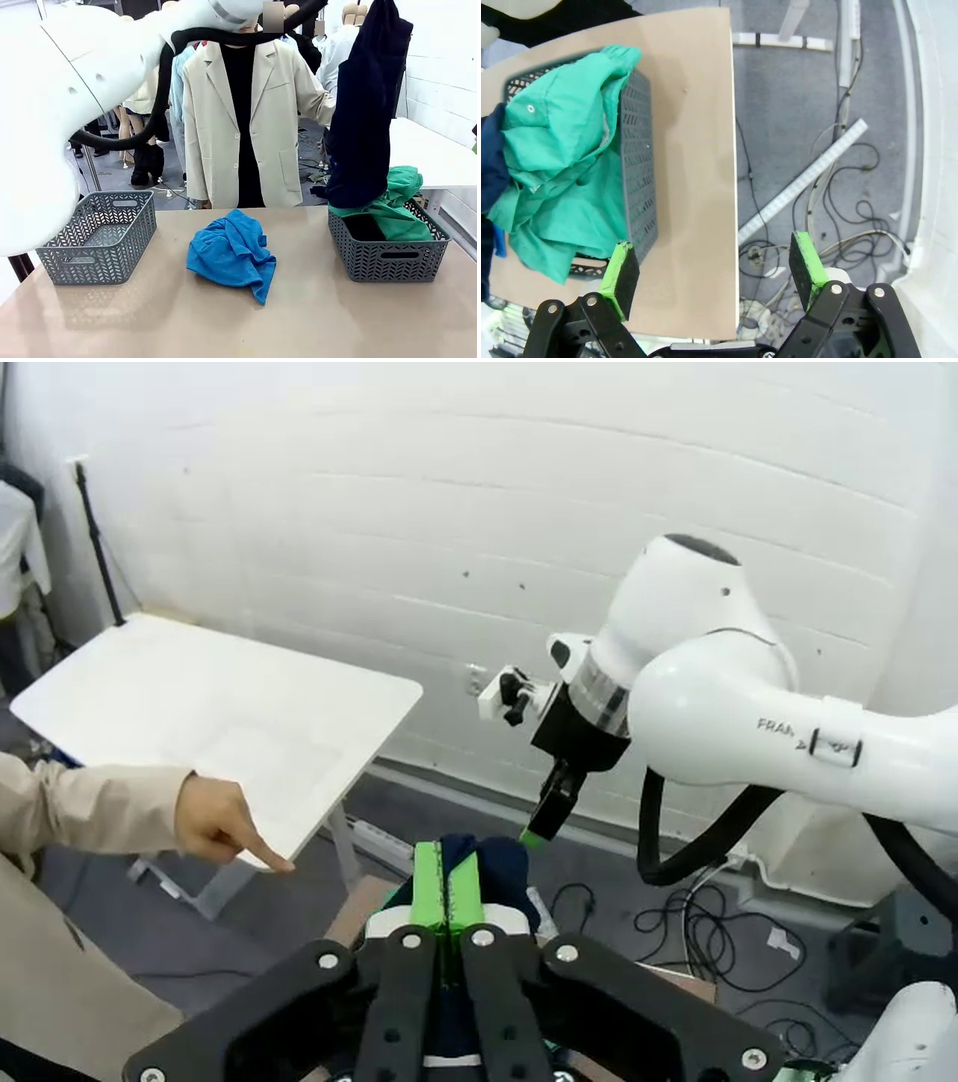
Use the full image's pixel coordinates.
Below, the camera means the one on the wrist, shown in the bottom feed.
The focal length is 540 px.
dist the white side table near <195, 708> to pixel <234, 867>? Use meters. 0.796 m
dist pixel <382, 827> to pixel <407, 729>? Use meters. 0.397 m
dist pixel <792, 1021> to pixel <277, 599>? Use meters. 2.398 m
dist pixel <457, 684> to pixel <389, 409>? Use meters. 0.939 m
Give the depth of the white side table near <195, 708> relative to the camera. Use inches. 47.3 in
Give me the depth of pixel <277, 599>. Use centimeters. 195.7 cm
